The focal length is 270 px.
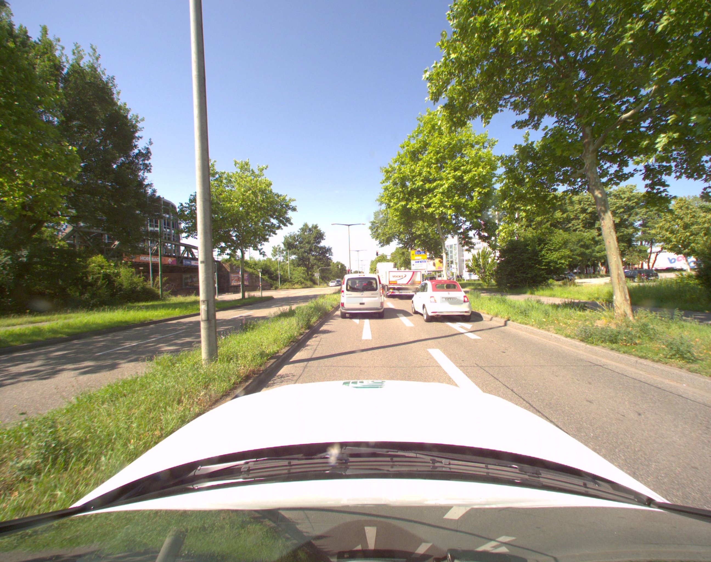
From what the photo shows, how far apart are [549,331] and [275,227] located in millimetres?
23353

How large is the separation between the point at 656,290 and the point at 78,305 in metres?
36.5

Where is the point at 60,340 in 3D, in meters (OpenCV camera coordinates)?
(-9.37, 1.89, 8.31)

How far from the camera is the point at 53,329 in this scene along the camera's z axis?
9147mm

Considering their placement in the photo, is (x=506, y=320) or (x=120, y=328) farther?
(x=120, y=328)

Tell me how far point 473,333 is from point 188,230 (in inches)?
947

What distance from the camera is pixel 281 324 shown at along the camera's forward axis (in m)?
7.42

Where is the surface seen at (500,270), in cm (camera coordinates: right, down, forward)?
(1270, -77, 2420)

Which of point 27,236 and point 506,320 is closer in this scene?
point 506,320

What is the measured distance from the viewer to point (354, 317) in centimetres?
1066

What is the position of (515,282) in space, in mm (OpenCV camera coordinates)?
(13640, 238, 23360)

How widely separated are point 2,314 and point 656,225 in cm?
4250

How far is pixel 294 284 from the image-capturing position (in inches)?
2594

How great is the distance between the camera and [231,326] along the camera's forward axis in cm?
1003

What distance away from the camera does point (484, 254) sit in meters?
32.1

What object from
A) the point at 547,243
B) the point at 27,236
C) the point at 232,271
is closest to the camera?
the point at 27,236

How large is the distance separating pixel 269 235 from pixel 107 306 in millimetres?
14258

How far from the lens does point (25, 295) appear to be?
56.9ft

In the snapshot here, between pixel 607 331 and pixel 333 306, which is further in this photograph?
pixel 333 306

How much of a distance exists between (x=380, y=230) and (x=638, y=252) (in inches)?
2693

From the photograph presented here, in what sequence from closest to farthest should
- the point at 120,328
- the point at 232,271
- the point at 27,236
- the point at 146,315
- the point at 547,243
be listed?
the point at 120,328, the point at 146,315, the point at 27,236, the point at 547,243, the point at 232,271

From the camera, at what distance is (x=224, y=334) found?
334 inches

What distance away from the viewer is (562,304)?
10.1 metres
